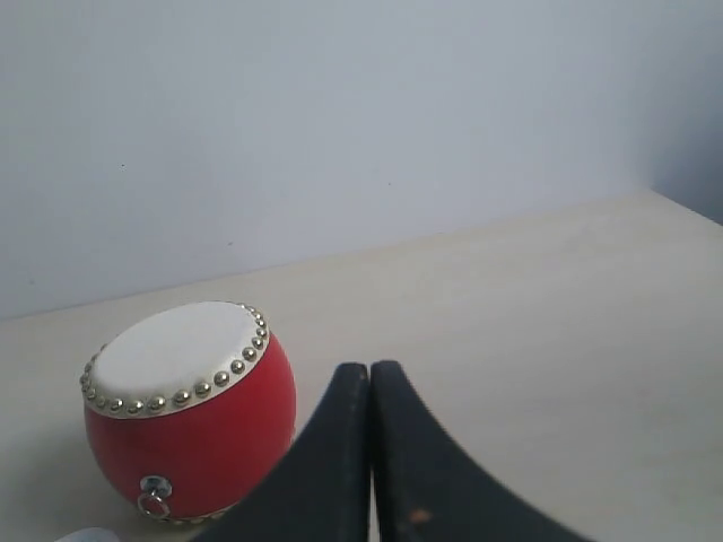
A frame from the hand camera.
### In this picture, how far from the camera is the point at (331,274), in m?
0.634

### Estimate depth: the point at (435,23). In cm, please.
57.4

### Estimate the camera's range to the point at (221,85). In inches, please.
23.0

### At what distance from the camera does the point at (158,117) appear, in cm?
59.7

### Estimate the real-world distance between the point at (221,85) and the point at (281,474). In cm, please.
56.2

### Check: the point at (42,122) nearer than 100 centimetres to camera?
Yes.

